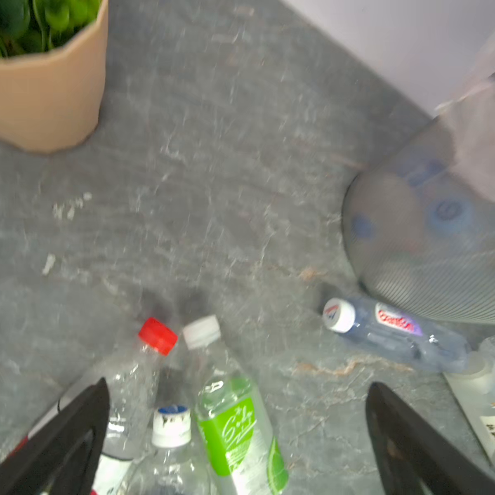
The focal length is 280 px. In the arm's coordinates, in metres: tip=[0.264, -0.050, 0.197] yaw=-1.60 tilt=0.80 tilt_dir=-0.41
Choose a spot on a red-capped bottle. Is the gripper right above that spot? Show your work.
Red-capped bottle: pixel (135, 382)
Where the gripper would land: (162, 357)
Offset right in the picture ≈ -0.021 m
Offset up in the picture ≈ -0.016 m
Picture right, in the arm's axes = (cos(yaw), sin(yaw)) = (cos(-1.60), sin(-1.60)) = (-0.029, -1.000)
Picture up, in the arm's axes = (-sin(yaw), cos(yaw)) = (1.000, -0.029)
Move = offset right × picture right + offset up × picture up = -0.021 × (-0.029, -1.000) + (-0.016) × (1.000, -0.029) = (-0.015, 0.021) m
Goal = tip + move = (0.264, -0.050) + (-0.015, 0.021) = (0.249, -0.029) m
Length of the move = √((-0.015)² + 0.021²) = 0.026 m
Lined up (within 0.02 m)? 0.026 ≥ 0.02, so no
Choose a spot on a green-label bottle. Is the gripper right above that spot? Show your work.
Green-label bottle: pixel (231, 428)
Where the gripper would land: (162, 357)
Offset right in the picture ≈ 0.052 m
Offset up in the picture ≈ -0.048 m
Picture right, in the arm's axes = (cos(yaw), sin(yaw)) = (cos(-1.60), sin(-1.60)) = (-0.029, -1.000)
Picture up, in the arm's axes = (-sin(yaw), cos(yaw)) = (1.000, -0.029)
Move = offset right × picture right + offset up × picture up = 0.052 × (-0.029, -1.000) + (-0.048) × (1.000, -0.029) = (-0.050, -0.051) m
Goal = tip + move = (0.264, -0.050) + (-0.050, -0.051) = (0.214, -0.101) m
Length of the move = √((-0.050)² + (-0.051)²) = 0.071 m
Lined up (within 0.02 m)? 0.071 ≥ 0.02, so no
